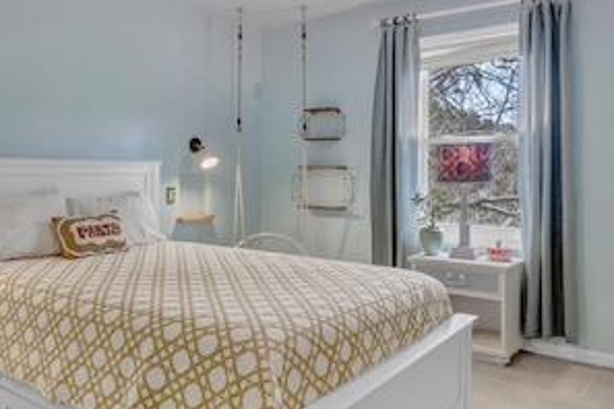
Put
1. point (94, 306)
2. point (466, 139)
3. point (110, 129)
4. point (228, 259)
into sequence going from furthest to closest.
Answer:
1. point (466, 139)
2. point (110, 129)
3. point (228, 259)
4. point (94, 306)

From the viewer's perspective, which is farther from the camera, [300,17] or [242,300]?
[300,17]

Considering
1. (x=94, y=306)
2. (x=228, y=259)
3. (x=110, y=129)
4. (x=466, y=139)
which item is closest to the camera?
(x=94, y=306)

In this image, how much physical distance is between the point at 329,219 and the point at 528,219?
1.56m

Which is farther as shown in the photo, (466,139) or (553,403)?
(466,139)

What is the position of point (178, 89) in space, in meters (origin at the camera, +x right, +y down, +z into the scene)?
(-1.06, -0.93, 4.26)

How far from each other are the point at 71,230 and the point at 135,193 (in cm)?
80

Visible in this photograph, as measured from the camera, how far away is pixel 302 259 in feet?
9.80

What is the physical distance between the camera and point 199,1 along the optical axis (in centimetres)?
420

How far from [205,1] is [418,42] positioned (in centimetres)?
170

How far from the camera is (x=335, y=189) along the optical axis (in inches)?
189

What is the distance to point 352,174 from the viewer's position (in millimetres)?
4721

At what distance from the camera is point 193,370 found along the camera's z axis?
1.61 meters

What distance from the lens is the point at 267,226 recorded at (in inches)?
203

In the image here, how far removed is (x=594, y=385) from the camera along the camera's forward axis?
3.57 metres

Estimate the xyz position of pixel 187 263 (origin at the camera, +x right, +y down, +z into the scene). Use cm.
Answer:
(-63, 30, 274)

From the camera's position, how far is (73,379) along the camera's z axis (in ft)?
6.08

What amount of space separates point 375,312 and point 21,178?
2.21 m

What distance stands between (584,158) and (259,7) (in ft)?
8.51

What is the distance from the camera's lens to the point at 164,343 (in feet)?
5.48

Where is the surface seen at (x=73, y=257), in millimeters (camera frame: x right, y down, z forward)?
(-1261, 281, 2780)

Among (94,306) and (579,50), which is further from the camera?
(579,50)

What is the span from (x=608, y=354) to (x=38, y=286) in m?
3.53
